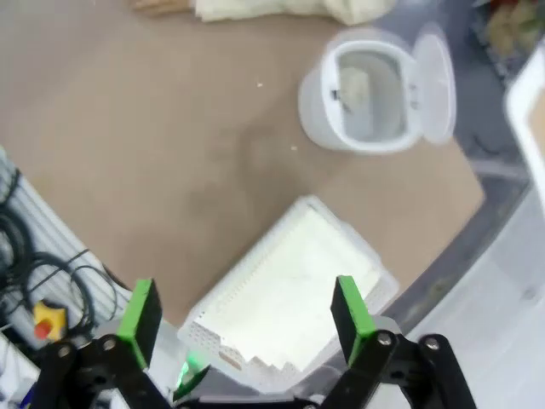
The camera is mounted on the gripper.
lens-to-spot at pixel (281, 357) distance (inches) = 20.1
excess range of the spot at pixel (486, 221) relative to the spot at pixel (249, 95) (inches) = 44.7
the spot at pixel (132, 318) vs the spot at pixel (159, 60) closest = spot at pixel (132, 318)
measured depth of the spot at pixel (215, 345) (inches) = 18.1
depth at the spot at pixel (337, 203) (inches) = 19.3
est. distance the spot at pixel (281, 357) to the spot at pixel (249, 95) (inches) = 17.2
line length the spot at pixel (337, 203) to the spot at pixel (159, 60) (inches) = 14.1
